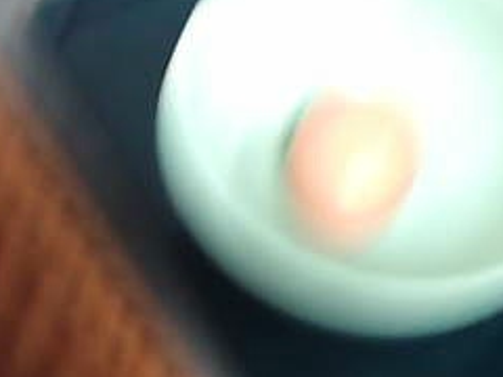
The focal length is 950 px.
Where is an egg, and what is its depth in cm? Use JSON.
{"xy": [353, 160], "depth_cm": 33.4}
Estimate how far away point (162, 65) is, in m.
0.352
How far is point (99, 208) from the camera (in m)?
0.329
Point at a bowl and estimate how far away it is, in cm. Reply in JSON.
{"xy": [403, 9], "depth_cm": 34.4}
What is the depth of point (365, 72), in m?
0.348
